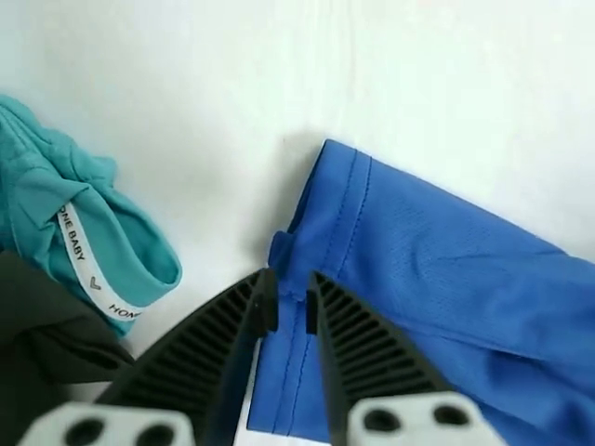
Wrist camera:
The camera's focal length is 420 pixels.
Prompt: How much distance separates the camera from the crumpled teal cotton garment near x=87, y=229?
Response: ~158 mm.

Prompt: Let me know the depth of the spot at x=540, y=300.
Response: ~149 mm.

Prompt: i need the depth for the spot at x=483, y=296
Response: ~147 mm.

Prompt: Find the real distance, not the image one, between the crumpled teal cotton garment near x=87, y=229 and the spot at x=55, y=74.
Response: ~63 mm.

